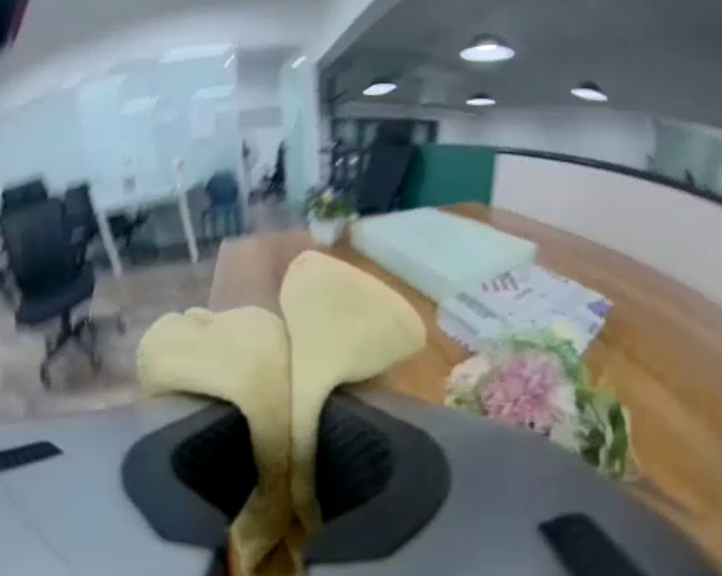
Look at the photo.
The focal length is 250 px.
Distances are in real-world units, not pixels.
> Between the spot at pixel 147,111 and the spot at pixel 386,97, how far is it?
5.66 m
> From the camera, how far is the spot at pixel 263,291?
0.45 m
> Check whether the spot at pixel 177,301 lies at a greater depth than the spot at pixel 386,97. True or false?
false
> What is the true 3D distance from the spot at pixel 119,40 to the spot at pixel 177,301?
3.33 m
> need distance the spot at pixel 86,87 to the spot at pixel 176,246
2.46 m
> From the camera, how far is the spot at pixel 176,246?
2.50 m
